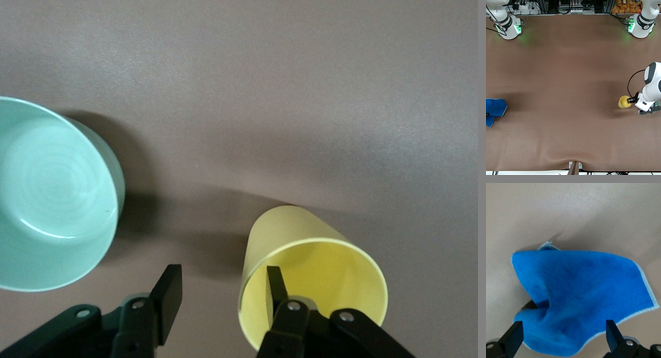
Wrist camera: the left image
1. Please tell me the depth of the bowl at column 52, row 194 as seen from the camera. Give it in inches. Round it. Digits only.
8
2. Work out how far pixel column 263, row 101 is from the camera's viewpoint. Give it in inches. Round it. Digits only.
8
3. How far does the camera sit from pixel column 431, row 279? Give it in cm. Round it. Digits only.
24
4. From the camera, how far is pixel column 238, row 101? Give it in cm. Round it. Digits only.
20
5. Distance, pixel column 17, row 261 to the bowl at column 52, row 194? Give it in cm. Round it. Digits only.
5
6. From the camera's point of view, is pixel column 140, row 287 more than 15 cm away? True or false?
True
